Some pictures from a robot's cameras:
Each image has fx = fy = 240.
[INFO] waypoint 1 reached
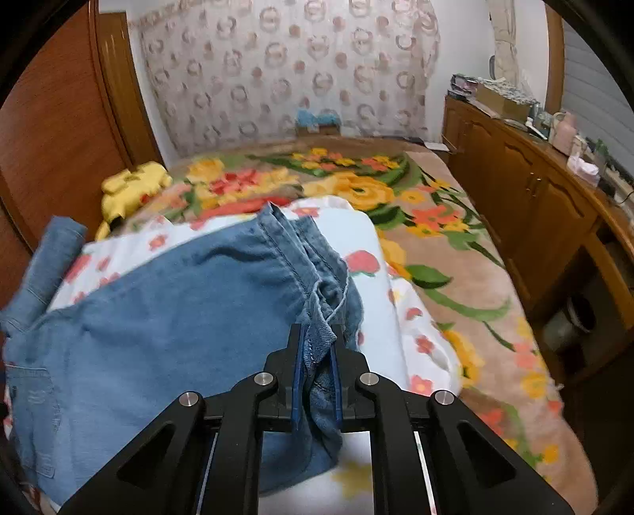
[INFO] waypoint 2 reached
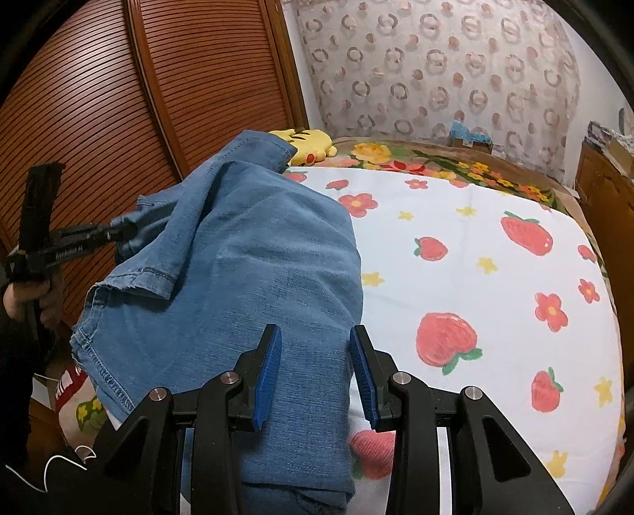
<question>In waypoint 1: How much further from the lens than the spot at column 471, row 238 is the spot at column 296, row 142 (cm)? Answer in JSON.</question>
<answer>{"answer_cm": 59.7}</answer>
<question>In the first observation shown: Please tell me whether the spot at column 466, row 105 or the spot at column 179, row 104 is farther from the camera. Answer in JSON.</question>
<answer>{"answer": "spot at column 179, row 104"}</answer>
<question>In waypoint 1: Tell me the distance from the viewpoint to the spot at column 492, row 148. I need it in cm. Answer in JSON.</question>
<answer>{"answer_cm": 100.6}</answer>
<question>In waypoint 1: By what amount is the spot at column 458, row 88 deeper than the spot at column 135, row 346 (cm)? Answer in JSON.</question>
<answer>{"answer_cm": 102.7}</answer>
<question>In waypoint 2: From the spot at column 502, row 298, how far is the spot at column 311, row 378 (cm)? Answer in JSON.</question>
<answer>{"answer_cm": 19.6}</answer>
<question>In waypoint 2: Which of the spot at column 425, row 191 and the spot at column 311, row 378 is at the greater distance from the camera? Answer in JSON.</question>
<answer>{"answer": "spot at column 425, row 191"}</answer>
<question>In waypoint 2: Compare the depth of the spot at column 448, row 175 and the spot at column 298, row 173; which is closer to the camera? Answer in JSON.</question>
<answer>{"answer": "spot at column 298, row 173"}</answer>
